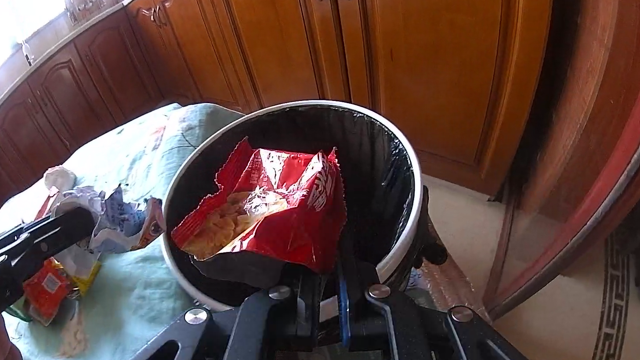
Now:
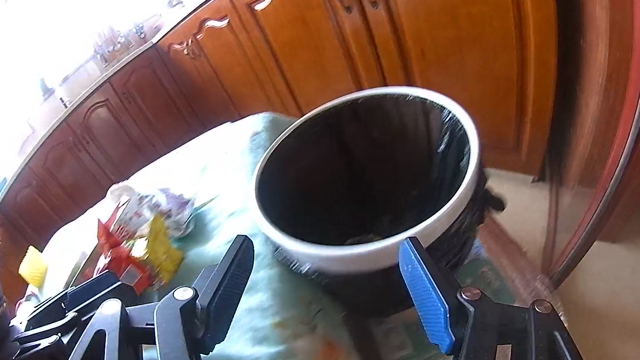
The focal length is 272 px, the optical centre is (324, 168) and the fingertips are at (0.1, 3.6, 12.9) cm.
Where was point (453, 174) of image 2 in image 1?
[394, 212]
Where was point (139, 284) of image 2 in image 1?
[57, 294]
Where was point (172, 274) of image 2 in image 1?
[88, 285]
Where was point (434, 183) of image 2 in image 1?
[372, 214]
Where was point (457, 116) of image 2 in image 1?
[406, 151]
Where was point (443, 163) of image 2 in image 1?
[385, 197]
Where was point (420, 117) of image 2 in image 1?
[366, 139]
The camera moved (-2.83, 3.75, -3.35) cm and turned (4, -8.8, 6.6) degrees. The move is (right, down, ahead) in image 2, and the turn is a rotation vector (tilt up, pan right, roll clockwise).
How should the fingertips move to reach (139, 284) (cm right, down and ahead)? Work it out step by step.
Same point in image 1: (57, 294)
Lens distortion: too large to triangulate
Depth by eye: about 19.3 cm
Right of the camera: about -17.4 cm
Down from the camera: about 10.9 cm
From the fingertips = (right, down, depth) - fingertips = (-17.4, 10.9, 19.3) - (0.1, 3.6, 12.9) = (-17.5, 7.3, 6.4) cm
Between the fingers? no
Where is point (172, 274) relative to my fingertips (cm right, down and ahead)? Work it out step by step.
Same point in image 1: (88, 285)
Lens distortion: too large to triangulate
Depth by eye: about 21.3 cm
Right of the camera: about -14.4 cm
Down from the camera: about 10.0 cm
From the fingertips = (right, down, depth) - fingertips = (-14.4, 10.0, 21.3) - (0.1, 3.6, 12.9) = (-14.5, 6.4, 8.4) cm
Between the fingers? no
